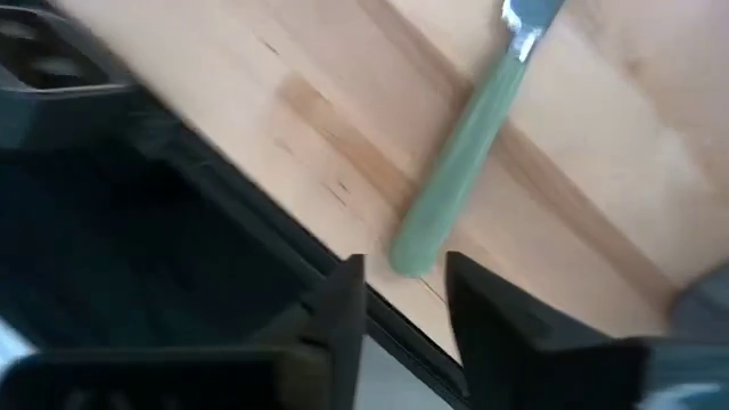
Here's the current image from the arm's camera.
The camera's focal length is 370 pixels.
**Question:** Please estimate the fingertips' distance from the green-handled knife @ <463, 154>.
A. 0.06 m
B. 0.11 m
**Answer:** A

